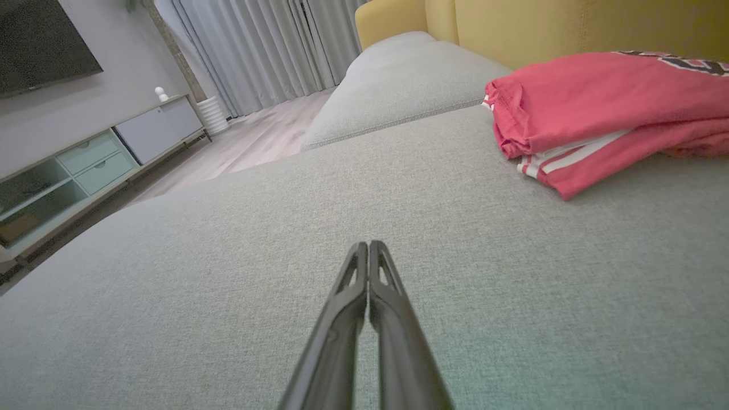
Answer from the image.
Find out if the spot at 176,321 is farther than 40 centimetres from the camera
Nope.
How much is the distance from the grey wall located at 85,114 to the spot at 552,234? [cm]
It's about 308.5 centimetres.
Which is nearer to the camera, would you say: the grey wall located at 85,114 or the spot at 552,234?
That would be the spot at 552,234.
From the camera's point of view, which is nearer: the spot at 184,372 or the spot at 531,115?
That's the spot at 184,372.
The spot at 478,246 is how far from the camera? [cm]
Approximately 19.0 centimetres.
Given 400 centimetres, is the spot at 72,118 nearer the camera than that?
Yep.
